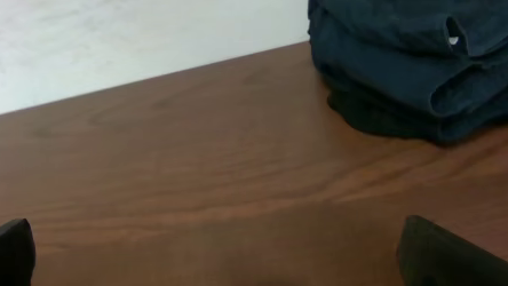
Query: How far am I from the navy garment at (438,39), measured at the fingertips in cm?
Result: About 28.1 cm.
